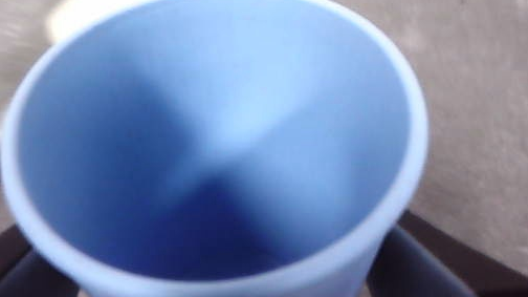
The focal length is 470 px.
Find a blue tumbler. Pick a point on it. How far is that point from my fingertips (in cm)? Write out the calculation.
Where the fingertips would meet: pixel (224, 193), depth ~ 13.4 cm
Blue tumbler: pixel (218, 166), depth ~ 14.4 cm
Forward = object depth - fingertip depth = 14.4 - 13.4 = 1.0 cm
Right of the fingertips ~ -0.2 cm
Down from the fingertips ~ -0.6 cm
Total distance = sqrt(forward**2 + right**2 + down**2) = sqrt(1.0**2 + (-0.2)**2 + (-0.6)**2) = 1.2 cm
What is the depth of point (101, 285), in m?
0.063
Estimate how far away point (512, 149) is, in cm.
24.9
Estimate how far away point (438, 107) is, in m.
0.273
